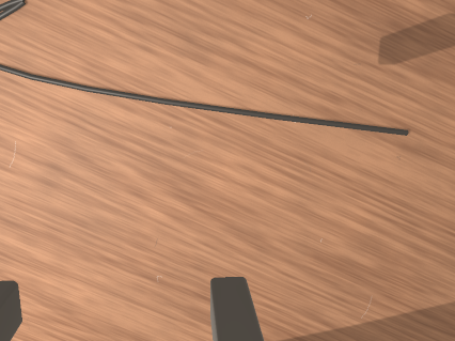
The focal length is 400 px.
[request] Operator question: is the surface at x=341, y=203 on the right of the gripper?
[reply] Yes
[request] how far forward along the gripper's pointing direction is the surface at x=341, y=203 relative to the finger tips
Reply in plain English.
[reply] Depth-wise, along the approach, the surface at x=341, y=203 lies in front of the fingers by 22.7 cm.
